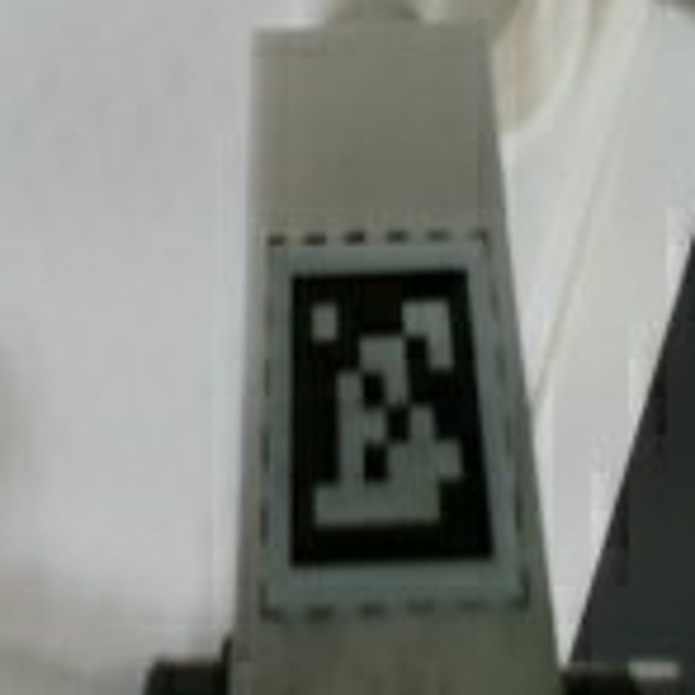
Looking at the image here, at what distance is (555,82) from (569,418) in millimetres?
40

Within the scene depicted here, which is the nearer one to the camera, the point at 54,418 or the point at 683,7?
the point at 683,7

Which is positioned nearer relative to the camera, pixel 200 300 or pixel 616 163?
pixel 616 163

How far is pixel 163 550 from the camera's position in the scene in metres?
0.191

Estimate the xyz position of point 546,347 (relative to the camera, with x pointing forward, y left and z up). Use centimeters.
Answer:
(15.3, -4.0, 0.0)

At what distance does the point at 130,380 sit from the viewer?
0.177 meters

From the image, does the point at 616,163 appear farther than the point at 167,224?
No

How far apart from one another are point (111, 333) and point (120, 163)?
24 mm

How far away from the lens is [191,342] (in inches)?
6.90

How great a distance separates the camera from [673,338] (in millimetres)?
188

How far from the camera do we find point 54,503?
18.4 cm

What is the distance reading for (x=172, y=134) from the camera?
0.161 m

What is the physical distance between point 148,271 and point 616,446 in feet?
0.346

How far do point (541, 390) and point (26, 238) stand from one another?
0.374 feet

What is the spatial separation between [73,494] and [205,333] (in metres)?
0.042

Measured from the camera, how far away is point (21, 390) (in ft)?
0.576

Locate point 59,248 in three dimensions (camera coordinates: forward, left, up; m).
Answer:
(0.166, 0.065, 0.013)

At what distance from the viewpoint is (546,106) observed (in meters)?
0.145

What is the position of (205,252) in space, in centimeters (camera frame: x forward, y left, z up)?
(16.9, 3.2, 1.2)

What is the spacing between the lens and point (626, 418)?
0.159 meters
